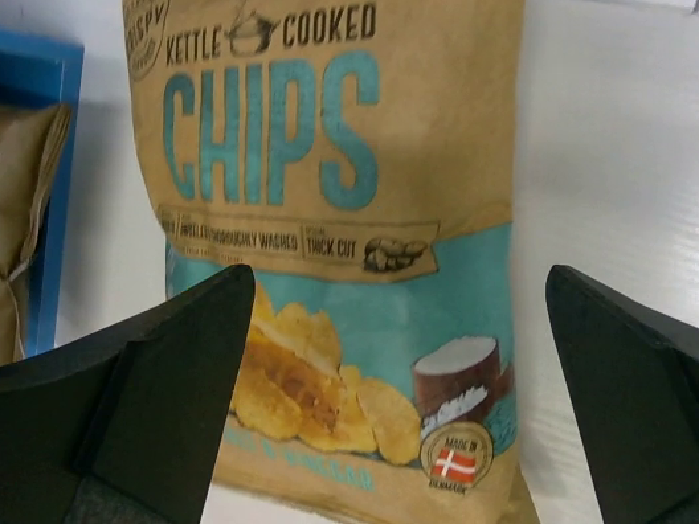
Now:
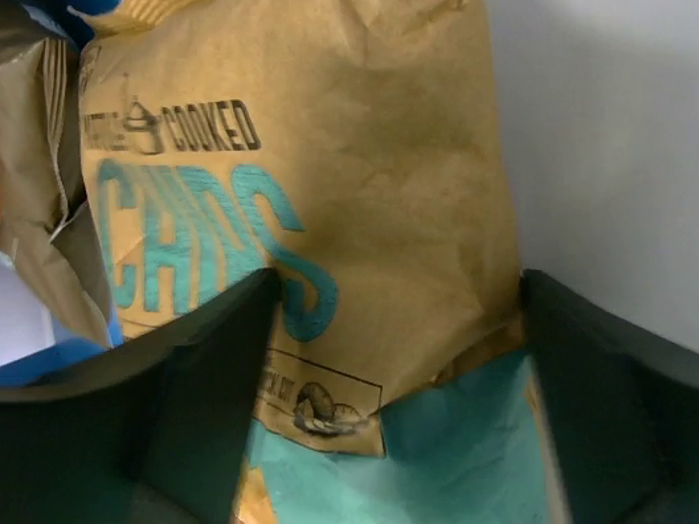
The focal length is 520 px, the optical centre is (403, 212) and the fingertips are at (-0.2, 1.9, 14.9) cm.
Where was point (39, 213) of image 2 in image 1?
out of view
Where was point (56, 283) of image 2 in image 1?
out of view
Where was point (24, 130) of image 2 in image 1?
[19, 176]
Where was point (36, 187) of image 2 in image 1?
[6, 232]
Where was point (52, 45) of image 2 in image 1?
[64, 108]
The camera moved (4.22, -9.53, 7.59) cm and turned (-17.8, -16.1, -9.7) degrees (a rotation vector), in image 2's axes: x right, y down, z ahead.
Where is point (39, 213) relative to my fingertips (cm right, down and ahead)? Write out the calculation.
In image 1: out of view, so can't triangulate
Depth by eye ≈ 24.0 cm
Right of the camera ≈ -17.1 cm
Down from the camera ≈ 0.1 cm
Offset = (right, down, depth) − fingertips = (-17.1, 0.1, 24.0) − (-0.2, 1.9, 14.9) = (-16.9, -1.8, 9.1) cm
If I closed now, would that point be between the fingertips? no
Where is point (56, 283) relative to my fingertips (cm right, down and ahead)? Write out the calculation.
In image 1: out of view, so can't triangulate
Depth by eye ≈ 26.8 cm
Right of the camera ≈ -18.2 cm
Down from the camera ≈ 3.7 cm
Offset = (right, down, depth) − fingertips = (-18.2, 3.7, 26.8) − (-0.2, 1.9, 14.9) = (-18.0, 1.8, 11.9) cm
If I closed now, would that point be between the fingertips? no
